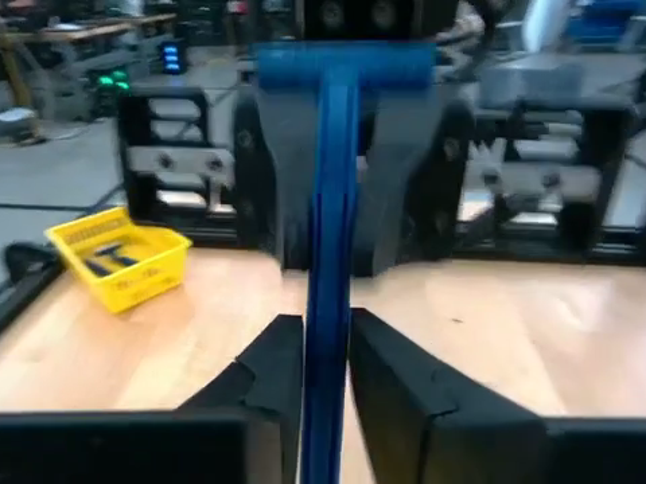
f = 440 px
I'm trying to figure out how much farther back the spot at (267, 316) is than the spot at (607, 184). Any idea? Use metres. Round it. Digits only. 0.3
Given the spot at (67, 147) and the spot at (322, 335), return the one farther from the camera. spot at (67, 147)
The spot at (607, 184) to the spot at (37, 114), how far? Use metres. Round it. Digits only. 4.8
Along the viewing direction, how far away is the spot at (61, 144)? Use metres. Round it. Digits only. 3.6
